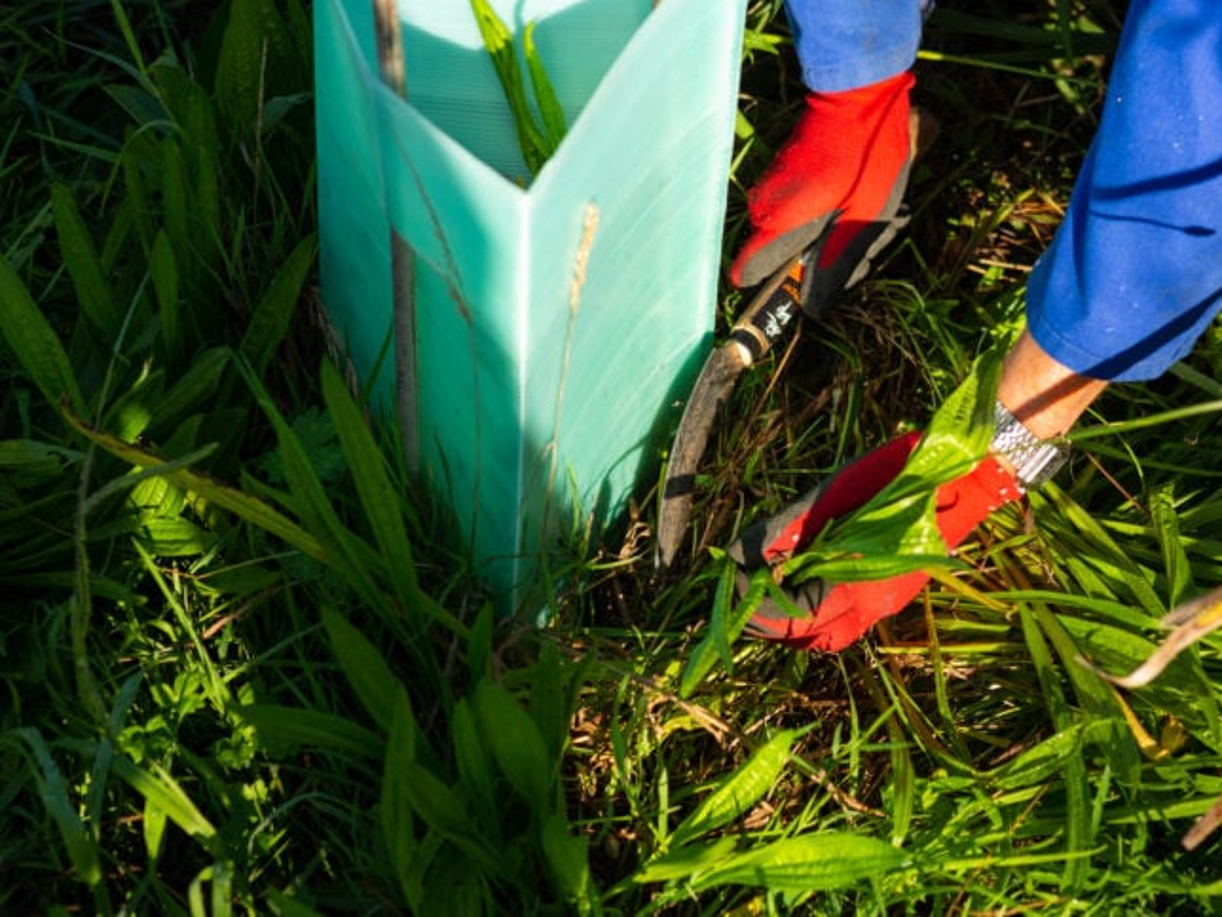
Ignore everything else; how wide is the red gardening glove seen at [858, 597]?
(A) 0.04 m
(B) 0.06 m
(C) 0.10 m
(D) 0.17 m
(C)
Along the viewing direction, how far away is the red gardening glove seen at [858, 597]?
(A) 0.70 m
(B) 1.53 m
(B)
